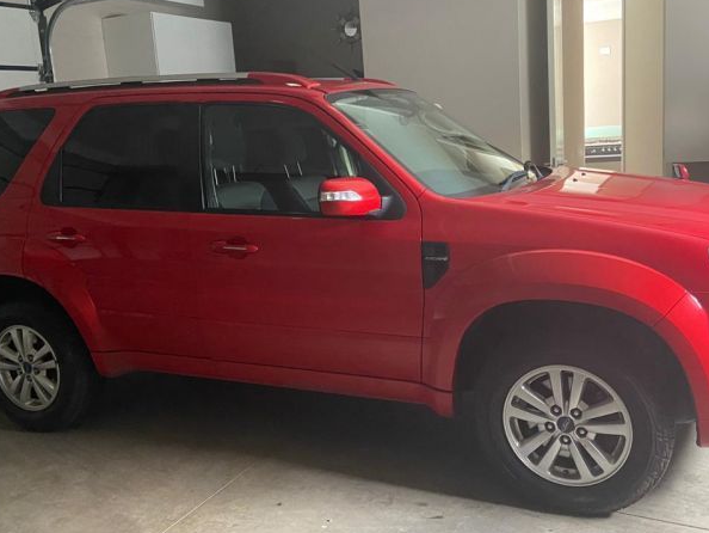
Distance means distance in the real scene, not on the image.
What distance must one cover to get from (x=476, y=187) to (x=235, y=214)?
3.33 feet

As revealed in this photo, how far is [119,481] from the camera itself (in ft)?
10.9

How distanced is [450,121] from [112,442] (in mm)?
2286

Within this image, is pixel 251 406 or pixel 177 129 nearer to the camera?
pixel 177 129

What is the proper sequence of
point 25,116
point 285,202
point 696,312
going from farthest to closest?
1. point 25,116
2. point 285,202
3. point 696,312

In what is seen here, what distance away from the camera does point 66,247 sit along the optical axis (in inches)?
139

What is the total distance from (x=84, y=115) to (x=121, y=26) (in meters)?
4.13

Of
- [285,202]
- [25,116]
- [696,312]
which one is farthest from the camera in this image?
[25,116]

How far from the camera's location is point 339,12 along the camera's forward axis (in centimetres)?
851

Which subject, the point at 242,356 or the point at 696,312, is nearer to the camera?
the point at 696,312

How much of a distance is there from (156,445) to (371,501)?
1217mm

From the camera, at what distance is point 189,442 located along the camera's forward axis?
12.0 feet

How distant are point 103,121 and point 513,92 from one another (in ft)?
11.1

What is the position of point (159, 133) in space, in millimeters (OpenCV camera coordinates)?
(-877, -599, 3380)

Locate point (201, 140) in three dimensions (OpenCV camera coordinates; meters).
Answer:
(-0.67, -0.55, 3.29)

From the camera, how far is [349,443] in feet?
11.5

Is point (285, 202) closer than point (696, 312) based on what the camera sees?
No

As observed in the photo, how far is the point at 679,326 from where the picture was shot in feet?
8.04

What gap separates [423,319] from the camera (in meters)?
2.87

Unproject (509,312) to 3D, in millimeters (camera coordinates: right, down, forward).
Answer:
(568, 168, 2759)

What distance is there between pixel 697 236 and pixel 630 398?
601 mm

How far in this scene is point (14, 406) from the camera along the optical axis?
154 inches

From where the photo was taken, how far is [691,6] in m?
5.57
